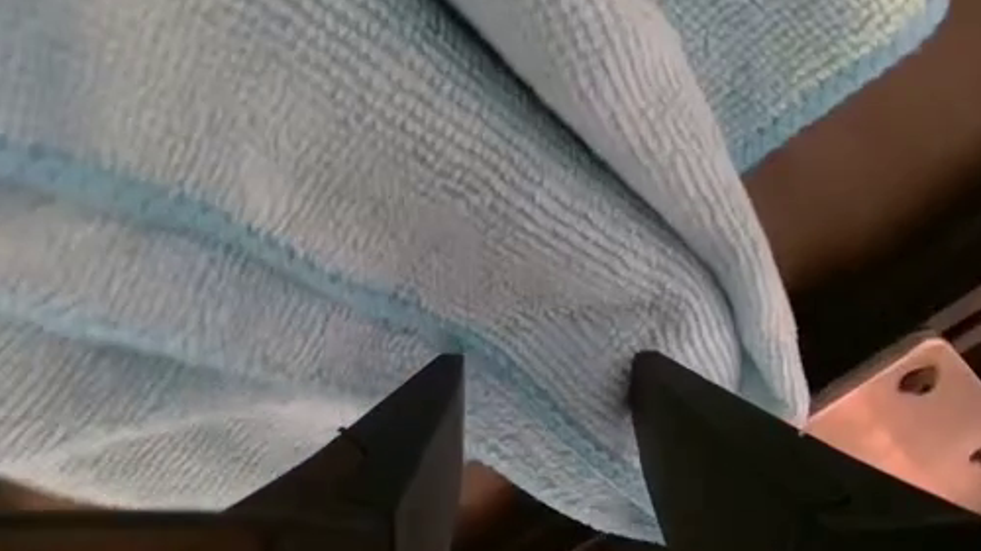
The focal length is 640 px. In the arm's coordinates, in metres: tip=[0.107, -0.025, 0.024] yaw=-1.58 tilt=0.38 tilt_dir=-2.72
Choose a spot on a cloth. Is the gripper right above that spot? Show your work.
Cloth: pixel (546, 385)
Going straight down, the gripper lands at: (545, 376)
Offset right in the picture ≈ 0.000 m
Offset up in the picture ≈ -0.003 m
Picture right, in the arm's axes = (cos(yaw), sin(yaw)) = (cos(-1.58), sin(-1.58)) = (-0.009, -1.000)
Picture up, in the arm's axes = (-sin(yaw), cos(yaw)) = (1.000, -0.009)
Move = offset right × picture right + offset up × picture up = 0.000 × (-0.009, -1.000) + (-0.003) × (1.000, -0.009) = (-0.003, 0.000) m
New position = tip + move = (0.107, -0.025) + (-0.003, 0.000) = (0.104, -0.025) m
Distance to move = √((-0.003)² + 0.000²) = 0.003 m
Lined up (within 0.02 m)? 0.003 < 0.02, so yes
